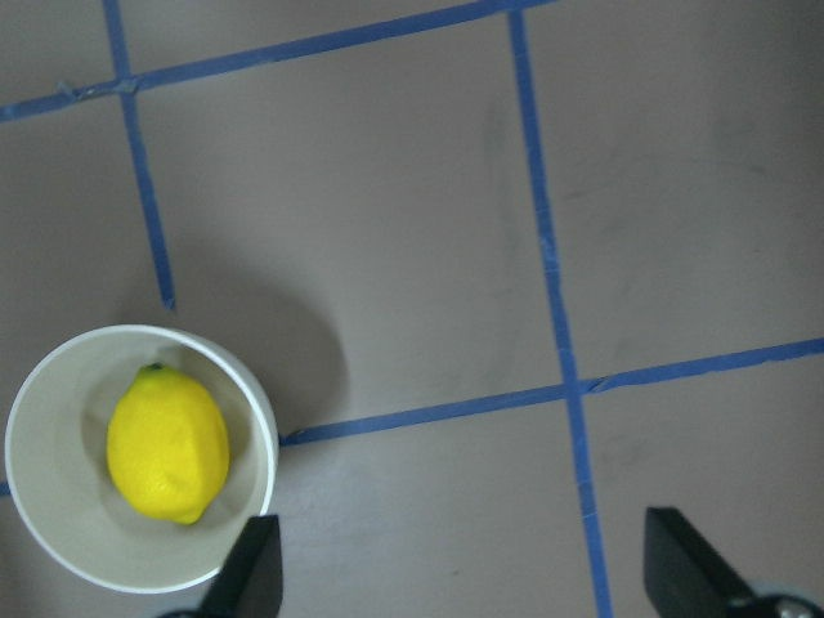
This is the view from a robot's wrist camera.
[INFO] fingertips to the bowl seen at (53, 491): 0.29 m
